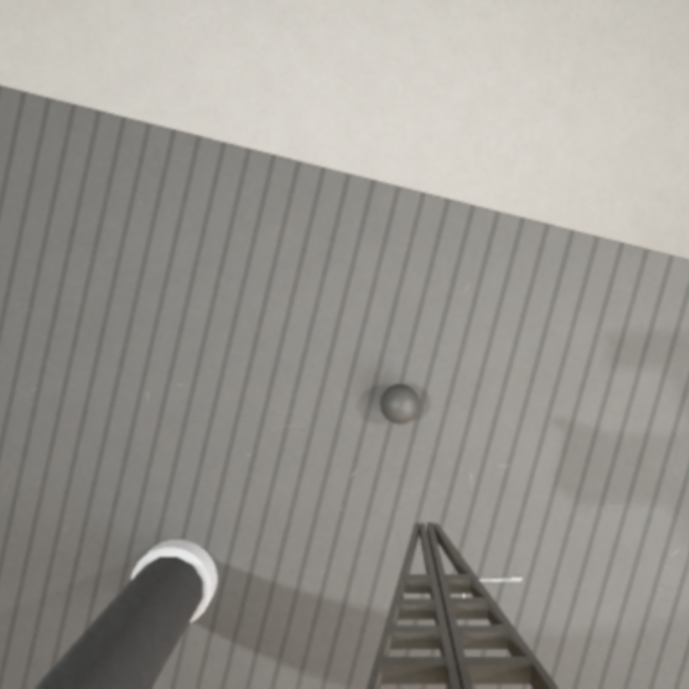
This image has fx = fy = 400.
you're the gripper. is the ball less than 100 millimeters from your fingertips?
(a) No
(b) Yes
a
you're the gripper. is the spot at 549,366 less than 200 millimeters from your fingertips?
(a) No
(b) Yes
a
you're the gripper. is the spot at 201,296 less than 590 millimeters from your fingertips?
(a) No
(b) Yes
b
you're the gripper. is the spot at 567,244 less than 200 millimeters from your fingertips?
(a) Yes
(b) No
b
